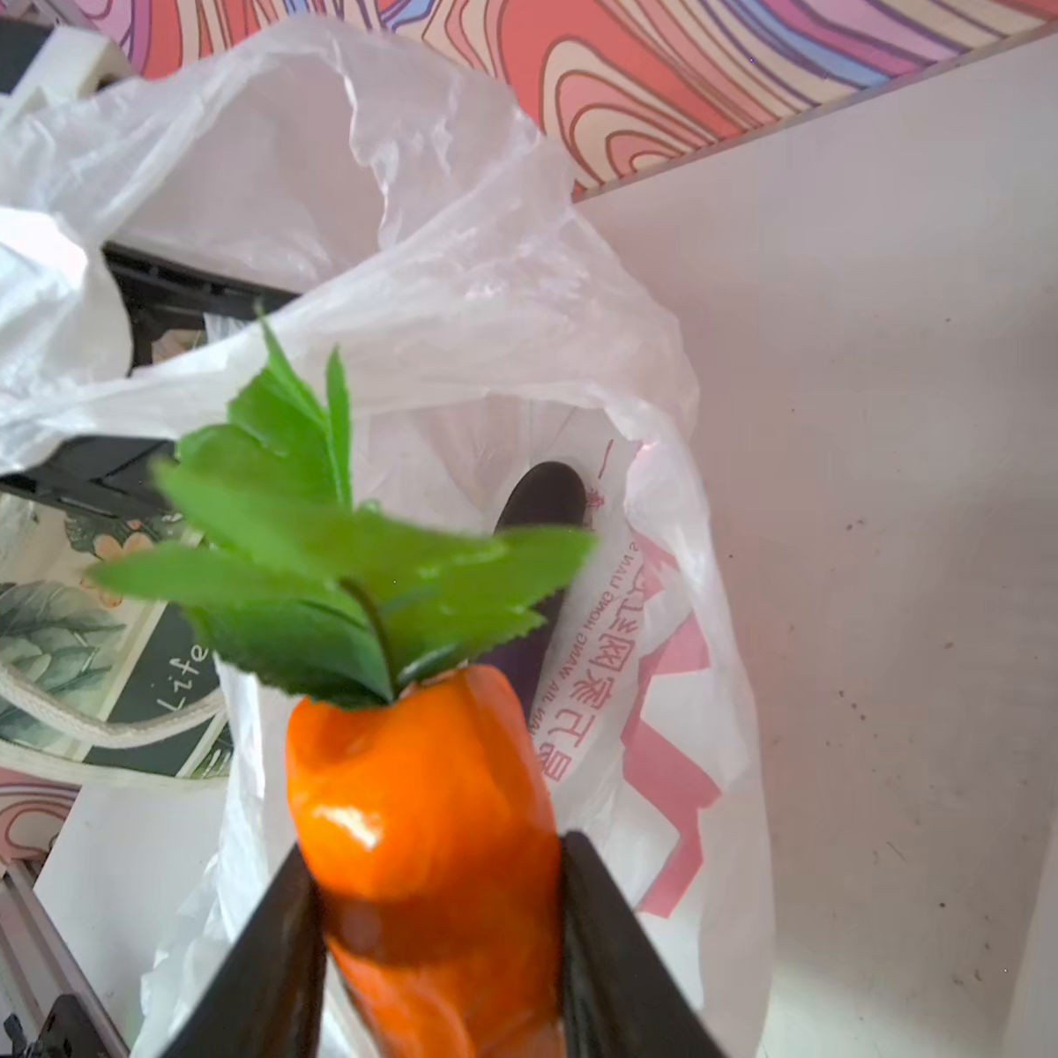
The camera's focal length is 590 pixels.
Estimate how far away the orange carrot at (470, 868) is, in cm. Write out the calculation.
Physical span: about 3.2 cm
Endpoints: (321, 899), (558, 850)
Span in the image = sqrt((558 - 321)^2 + (899 - 850)^2) = 242 px
Distance = focal length * physical span / span in the image = 590 * 3.2 / 242 = 7.8 cm
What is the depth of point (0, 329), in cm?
13.3
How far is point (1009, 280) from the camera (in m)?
0.29
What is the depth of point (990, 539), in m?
0.25
